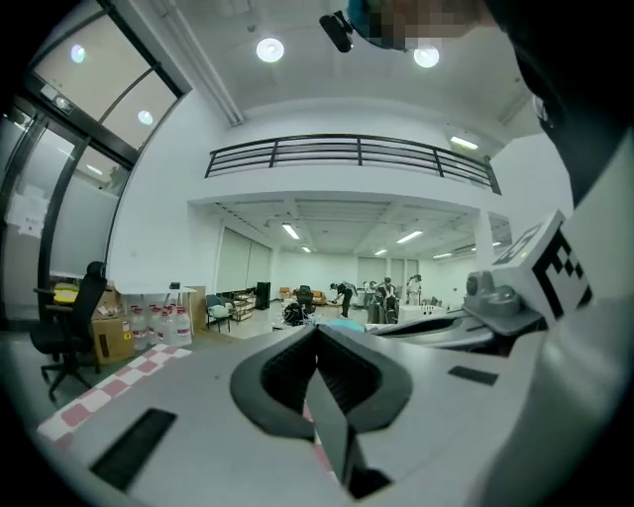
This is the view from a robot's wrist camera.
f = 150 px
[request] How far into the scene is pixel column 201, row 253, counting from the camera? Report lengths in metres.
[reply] ~2.829 metres
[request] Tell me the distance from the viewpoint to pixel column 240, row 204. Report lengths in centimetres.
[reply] ~311.4 centimetres
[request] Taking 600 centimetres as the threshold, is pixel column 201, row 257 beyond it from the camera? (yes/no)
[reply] no
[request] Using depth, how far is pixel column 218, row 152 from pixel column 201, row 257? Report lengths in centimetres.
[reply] ~238.7 centimetres
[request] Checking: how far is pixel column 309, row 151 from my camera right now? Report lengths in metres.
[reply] ~2.320 metres
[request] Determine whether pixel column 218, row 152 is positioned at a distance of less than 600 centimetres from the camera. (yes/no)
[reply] yes
